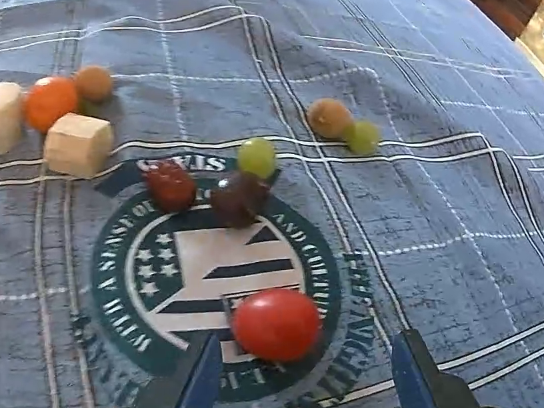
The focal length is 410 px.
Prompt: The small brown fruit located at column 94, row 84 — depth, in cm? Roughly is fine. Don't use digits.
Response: Twenty-two centimetres.

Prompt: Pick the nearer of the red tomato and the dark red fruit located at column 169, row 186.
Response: The red tomato.

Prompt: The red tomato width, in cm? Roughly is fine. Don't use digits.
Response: Four centimetres.

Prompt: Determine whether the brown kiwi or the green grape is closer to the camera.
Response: The green grape.

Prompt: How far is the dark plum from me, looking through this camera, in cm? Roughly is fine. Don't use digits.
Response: Twenty centimetres.

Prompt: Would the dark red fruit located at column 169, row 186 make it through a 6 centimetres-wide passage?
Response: Yes.

